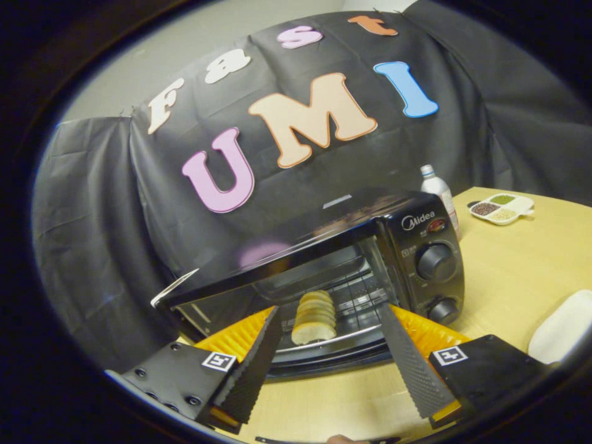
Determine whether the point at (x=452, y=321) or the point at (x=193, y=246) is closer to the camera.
point at (x=452, y=321)
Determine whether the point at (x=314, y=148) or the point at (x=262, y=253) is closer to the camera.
point at (x=262, y=253)
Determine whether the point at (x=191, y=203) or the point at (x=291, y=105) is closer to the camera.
point at (x=291, y=105)
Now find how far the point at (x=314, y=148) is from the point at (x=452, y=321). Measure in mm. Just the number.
619
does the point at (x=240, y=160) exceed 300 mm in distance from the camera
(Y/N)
Y
